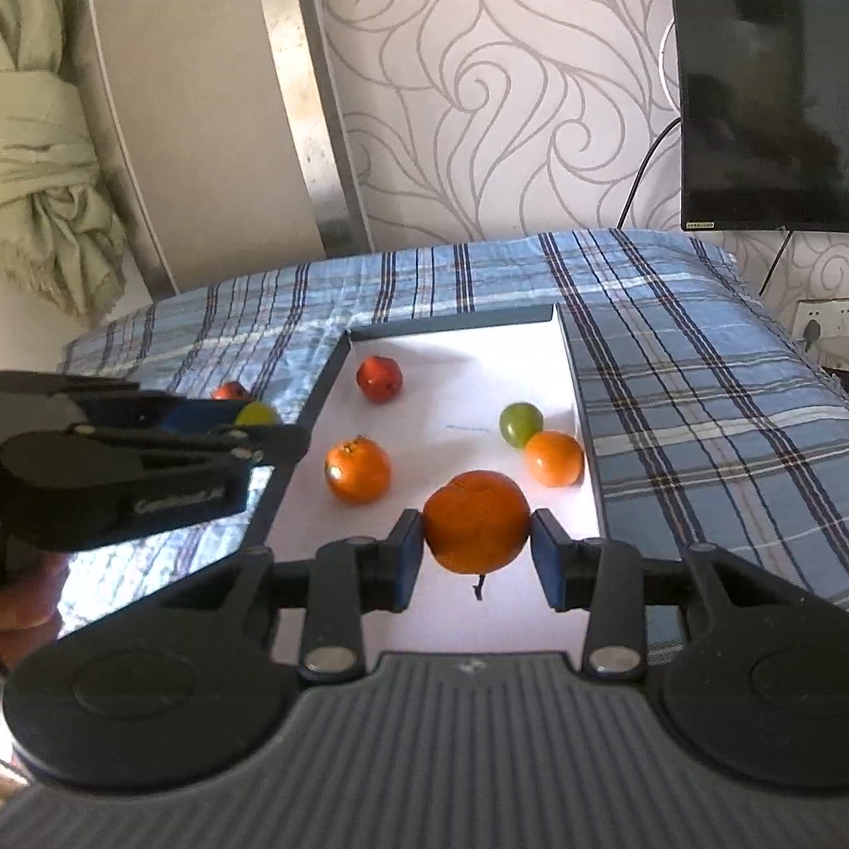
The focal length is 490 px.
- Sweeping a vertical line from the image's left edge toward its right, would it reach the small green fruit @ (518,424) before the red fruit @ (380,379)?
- No
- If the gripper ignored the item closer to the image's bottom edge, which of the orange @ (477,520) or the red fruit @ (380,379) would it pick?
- The red fruit
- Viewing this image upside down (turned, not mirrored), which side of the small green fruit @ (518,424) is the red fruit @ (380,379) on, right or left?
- Right
